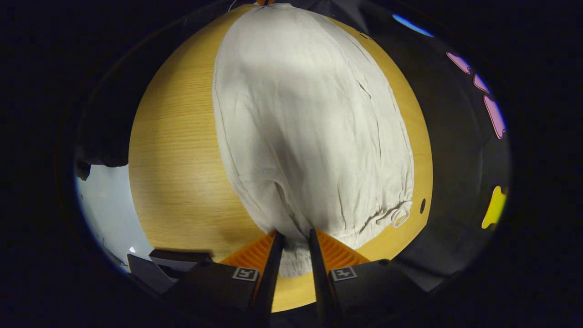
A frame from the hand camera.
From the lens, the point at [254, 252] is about 8.7 cm away.
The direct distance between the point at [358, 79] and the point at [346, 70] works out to 2.8 cm.
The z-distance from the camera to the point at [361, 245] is 17.4 cm.
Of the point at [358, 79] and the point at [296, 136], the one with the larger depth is the point at [358, 79].
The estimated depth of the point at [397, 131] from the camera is 21.5 cm.
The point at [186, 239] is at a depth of 9.8 cm.
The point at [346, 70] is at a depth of 16.7 cm.
